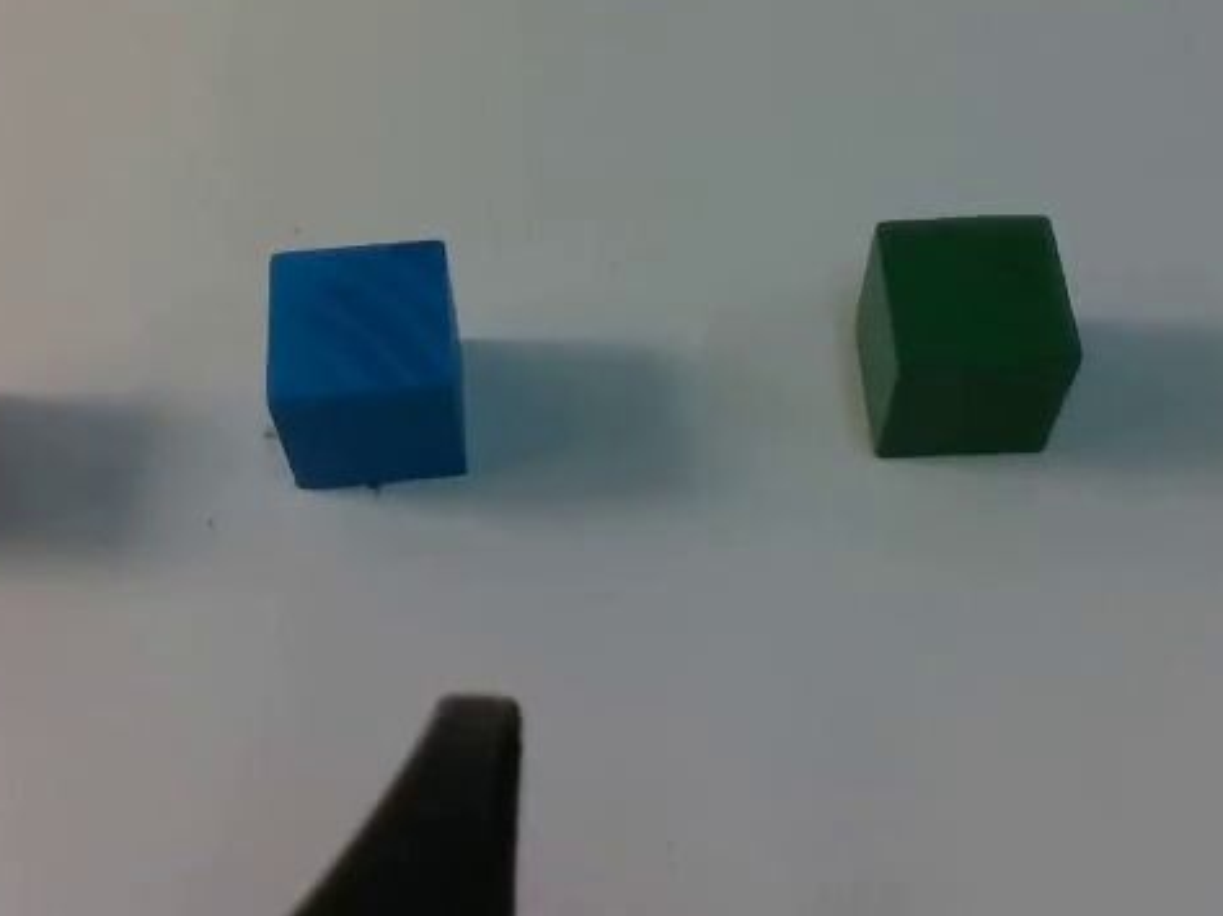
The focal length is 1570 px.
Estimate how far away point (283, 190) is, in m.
0.52
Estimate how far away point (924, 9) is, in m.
0.56
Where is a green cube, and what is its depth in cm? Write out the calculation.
Position in the image: (970, 337)
Opposite edges: (965, 219), (973, 454)
Size in the image = √((973 − 965)² + (454 − 219)²) = 235 px
Actual size ≈ 6.7 cm
Depth = focal length × actual size ÷ size in the image = 1570 × 6.7 ÷ 235 = 44.8 cm
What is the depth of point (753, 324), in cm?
48.3
